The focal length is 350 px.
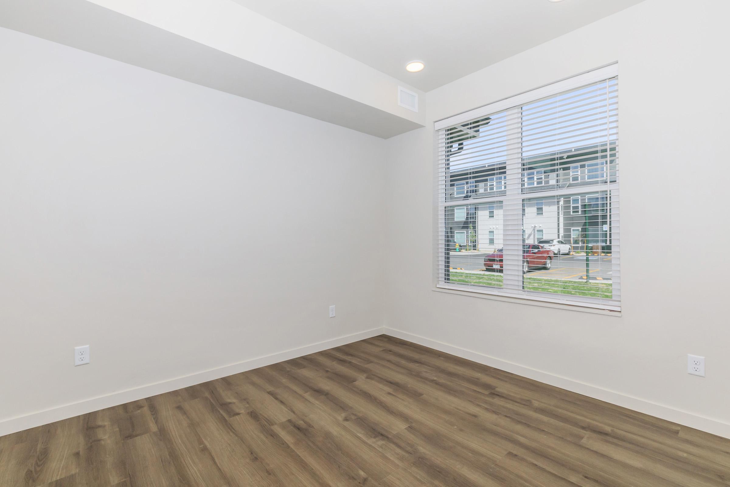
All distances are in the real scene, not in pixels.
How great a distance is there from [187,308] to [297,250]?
109 cm

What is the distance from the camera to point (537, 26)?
8.42ft

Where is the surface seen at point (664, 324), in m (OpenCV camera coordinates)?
(1.90, 0.51, 2.22)

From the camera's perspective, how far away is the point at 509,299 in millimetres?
3035

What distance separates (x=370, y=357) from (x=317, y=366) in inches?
21.3

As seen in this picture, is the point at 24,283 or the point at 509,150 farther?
the point at 509,150

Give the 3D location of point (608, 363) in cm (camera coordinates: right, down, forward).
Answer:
(170, 84, 245)

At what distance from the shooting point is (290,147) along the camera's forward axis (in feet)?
11.1

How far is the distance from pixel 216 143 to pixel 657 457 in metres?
3.53

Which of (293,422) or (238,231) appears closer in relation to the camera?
(293,422)

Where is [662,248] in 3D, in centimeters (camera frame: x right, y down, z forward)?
(189, 3, 223)

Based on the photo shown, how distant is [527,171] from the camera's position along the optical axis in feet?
9.75

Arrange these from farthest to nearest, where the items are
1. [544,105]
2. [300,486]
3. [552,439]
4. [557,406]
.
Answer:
1. [544,105]
2. [557,406]
3. [552,439]
4. [300,486]

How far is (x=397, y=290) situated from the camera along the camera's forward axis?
13.3 ft

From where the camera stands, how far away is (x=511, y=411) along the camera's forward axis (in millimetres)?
2309

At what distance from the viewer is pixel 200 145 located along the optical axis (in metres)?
2.82

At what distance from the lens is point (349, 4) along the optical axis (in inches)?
91.7

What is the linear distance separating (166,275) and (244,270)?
60 centimetres

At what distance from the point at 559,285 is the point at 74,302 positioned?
3467mm

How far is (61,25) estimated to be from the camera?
6.68 ft

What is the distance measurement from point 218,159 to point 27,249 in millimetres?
1366

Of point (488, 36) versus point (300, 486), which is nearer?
point (300, 486)

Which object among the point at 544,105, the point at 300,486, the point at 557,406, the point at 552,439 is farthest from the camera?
the point at 544,105
